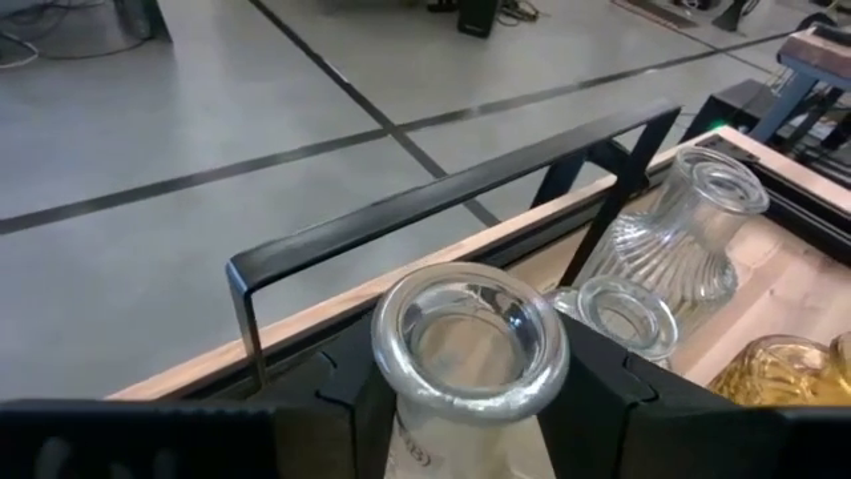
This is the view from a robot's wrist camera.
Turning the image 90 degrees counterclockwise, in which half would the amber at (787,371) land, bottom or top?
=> top
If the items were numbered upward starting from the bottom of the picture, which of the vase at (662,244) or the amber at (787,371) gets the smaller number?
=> the amber
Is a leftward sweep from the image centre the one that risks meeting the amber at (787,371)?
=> no
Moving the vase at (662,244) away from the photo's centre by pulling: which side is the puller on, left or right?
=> right
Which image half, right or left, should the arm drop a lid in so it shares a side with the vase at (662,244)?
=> right
